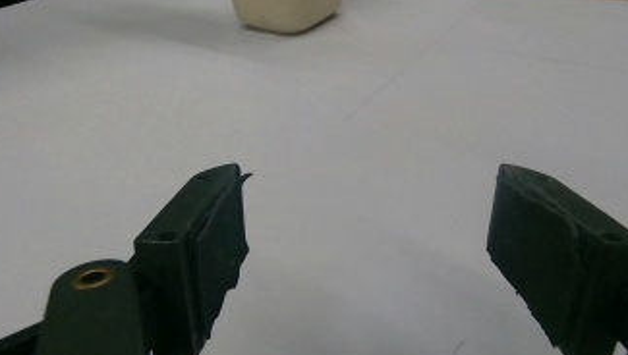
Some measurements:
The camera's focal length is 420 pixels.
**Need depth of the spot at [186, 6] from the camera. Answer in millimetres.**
454

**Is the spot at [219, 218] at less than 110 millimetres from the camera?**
yes

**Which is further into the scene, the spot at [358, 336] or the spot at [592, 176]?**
spot at [592, 176]

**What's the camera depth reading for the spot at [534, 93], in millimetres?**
249

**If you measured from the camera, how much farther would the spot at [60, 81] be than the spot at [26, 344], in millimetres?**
267

